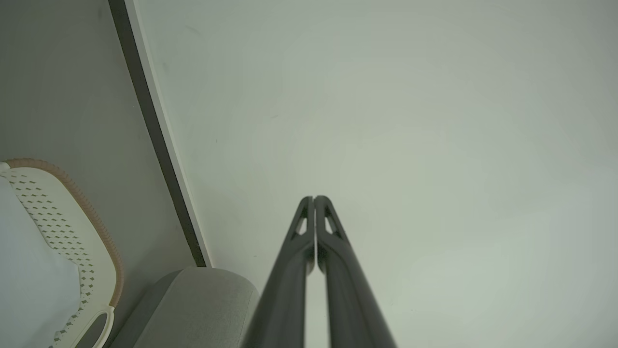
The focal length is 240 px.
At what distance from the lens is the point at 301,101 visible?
0.63 m

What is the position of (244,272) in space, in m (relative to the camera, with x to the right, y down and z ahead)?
(-0.278, 0.379, 0.999)

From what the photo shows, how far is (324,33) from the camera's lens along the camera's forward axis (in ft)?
1.79

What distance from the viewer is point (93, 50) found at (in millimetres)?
497

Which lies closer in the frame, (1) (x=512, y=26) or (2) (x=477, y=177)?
(1) (x=512, y=26)

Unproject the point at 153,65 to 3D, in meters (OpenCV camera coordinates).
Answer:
(-0.402, -0.307, 0.592)

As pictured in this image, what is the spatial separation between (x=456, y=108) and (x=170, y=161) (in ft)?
2.75

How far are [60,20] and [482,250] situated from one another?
1335 millimetres

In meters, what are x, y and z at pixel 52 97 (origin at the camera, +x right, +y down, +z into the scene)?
(-0.491, -0.166, 0.421)

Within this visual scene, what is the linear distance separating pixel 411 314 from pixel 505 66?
1052 mm

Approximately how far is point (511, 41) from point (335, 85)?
0.42m

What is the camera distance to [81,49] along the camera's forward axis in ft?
1.54

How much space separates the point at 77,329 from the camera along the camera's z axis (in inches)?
14.23

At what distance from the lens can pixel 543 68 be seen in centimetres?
54.7

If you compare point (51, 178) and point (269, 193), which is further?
point (269, 193)

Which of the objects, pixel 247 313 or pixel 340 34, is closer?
pixel 340 34

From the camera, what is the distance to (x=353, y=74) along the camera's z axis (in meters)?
0.59

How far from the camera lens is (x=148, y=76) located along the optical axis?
597mm

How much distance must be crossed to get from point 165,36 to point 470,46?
0.73 meters

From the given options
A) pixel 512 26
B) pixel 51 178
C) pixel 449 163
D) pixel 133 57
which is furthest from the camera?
pixel 449 163

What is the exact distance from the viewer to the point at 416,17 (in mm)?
519

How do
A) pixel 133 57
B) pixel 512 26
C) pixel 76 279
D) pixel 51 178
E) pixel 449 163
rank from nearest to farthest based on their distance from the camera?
pixel 51 178 < pixel 76 279 < pixel 512 26 < pixel 133 57 < pixel 449 163

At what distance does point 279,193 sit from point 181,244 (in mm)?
440
